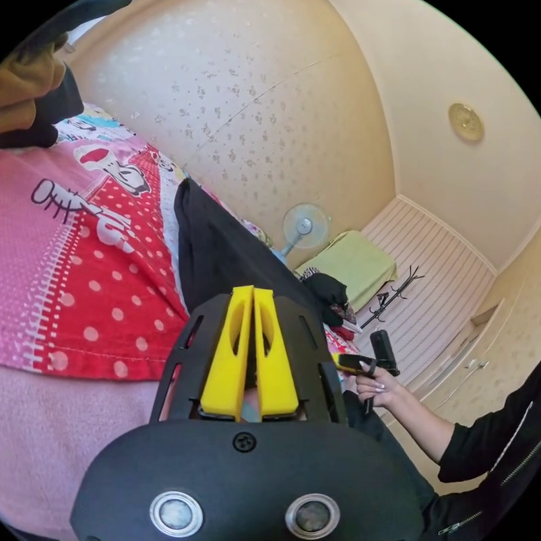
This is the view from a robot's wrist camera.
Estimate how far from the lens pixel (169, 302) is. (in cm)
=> I'd say 15.6 cm.
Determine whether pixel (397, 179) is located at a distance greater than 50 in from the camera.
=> Yes
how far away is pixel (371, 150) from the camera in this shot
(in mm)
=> About 2119 mm.
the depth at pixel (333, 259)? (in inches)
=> It's 105.3 in away.
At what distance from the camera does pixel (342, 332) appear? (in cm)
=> Approximately 120.4 cm.
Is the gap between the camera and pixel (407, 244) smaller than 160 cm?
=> No
